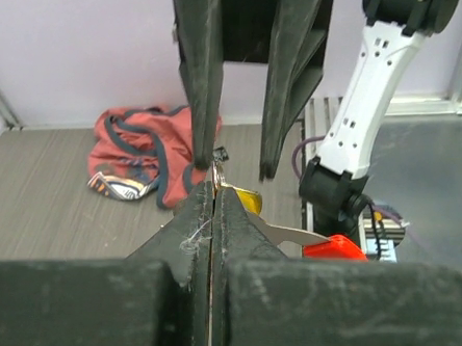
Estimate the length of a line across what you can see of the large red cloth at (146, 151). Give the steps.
Actual size: about 16.7 cm
Opposite edges: (145, 109), (147, 192)
Size in pixels = sqrt((147 - 145)^2 + (192 - 109)^2) = 83 px
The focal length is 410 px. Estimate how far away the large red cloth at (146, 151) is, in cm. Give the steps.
Distance from the camera = focal length * actual size / size in pixels = 410 * 16.7 / 83 = 82.5 cm
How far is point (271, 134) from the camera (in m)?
0.16
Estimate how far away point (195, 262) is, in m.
0.08
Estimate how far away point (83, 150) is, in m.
0.88
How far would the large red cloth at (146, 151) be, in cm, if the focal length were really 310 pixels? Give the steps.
Distance from the camera = focal length * actual size / size in pixels = 310 * 16.7 / 83 = 62.4 cm
